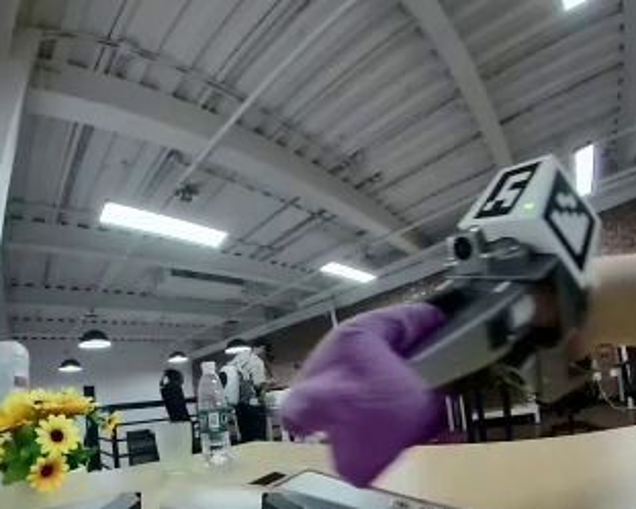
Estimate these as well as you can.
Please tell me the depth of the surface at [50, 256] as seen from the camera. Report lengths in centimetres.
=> 304.0 centimetres
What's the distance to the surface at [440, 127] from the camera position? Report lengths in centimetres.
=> 335.0 centimetres
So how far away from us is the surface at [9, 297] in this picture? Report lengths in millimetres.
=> 3029 millimetres
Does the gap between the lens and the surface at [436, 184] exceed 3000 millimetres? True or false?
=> True
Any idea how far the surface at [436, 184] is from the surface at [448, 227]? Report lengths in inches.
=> 48.0 inches
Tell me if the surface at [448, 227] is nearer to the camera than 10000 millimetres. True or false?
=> True
